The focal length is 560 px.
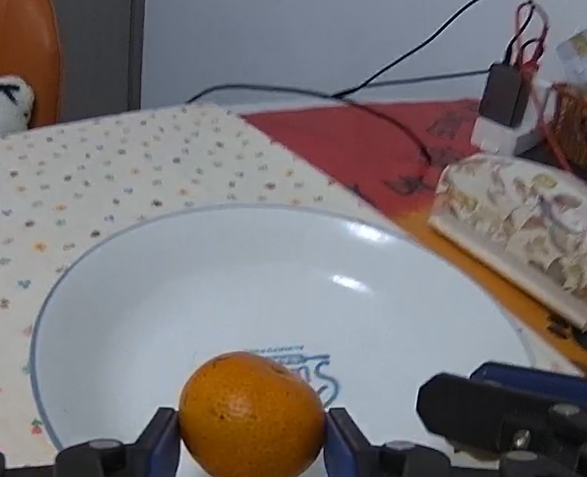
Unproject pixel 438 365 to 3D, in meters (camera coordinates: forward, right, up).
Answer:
(0.252, 0.069, -0.059)

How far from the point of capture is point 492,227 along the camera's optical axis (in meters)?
0.357

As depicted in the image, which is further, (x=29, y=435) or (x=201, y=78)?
(x=201, y=78)

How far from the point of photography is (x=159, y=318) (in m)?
0.253

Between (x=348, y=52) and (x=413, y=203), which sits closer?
(x=413, y=203)

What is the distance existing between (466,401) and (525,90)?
20.23 inches

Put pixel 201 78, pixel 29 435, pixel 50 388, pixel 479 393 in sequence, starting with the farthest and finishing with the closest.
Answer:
pixel 201 78, pixel 29 435, pixel 50 388, pixel 479 393

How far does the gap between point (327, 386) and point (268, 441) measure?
0.114 meters

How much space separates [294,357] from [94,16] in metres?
1.647

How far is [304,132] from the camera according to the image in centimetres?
53.0

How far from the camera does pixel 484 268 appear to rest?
368 mm

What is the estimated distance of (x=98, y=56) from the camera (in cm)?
165.4

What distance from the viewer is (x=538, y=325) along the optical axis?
0.320 metres

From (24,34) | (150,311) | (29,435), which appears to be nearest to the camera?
(29,435)

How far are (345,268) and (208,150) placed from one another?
21.4 centimetres

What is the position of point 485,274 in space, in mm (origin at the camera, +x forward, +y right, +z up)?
(361, 130, -23)

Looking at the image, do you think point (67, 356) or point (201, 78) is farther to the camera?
point (201, 78)

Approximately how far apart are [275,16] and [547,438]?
3.974 ft

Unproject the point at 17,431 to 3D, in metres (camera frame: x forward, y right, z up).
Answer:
(0.197, -0.112, -0.077)

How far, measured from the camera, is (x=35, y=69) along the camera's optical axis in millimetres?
712

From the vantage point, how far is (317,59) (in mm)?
1130

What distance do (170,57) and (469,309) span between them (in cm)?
152.4

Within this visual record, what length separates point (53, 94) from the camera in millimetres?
731
